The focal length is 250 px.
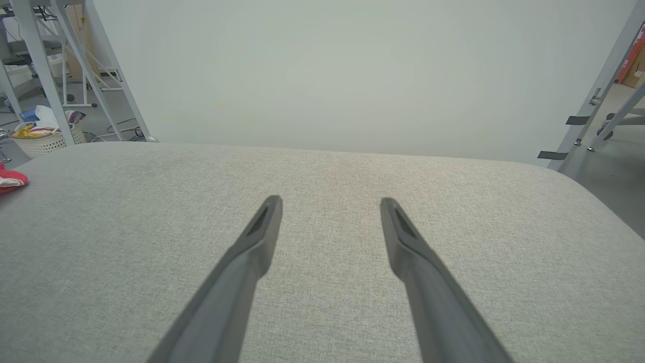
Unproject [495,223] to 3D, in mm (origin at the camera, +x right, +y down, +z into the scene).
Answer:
(212, 53, 298)

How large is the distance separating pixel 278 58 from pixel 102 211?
46.4 centimetres

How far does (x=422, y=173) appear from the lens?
0.40 m

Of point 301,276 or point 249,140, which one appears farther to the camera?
point 249,140

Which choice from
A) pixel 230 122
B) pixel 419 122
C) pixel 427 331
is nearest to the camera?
pixel 427 331

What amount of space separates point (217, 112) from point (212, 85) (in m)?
0.08

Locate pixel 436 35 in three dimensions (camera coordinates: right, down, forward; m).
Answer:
(0.236, -0.299, 0.500)

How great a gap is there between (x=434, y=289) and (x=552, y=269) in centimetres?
28.2

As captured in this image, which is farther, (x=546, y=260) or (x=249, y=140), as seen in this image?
(x=249, y=140)

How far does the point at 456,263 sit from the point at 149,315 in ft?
0.97

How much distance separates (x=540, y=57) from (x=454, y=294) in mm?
658

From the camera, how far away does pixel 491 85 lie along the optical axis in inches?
21.12

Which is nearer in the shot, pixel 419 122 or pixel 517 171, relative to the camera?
pixel 517 171

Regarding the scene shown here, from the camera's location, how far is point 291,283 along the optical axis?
0.23 meters

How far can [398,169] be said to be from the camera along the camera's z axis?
1.334ft

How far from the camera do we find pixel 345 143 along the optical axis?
685mm

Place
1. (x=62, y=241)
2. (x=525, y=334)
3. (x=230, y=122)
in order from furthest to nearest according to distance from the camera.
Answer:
(x=230, y=122)
(x=62, y=241)
(x=525, y=334)

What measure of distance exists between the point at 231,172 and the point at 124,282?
0.20m

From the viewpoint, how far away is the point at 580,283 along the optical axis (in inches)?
9.22

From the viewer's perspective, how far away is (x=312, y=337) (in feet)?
0.65

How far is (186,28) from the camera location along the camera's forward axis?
1.910 ft

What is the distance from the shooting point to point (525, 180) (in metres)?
0.38

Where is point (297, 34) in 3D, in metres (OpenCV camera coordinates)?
(-0.053, -0.325, 0.547)
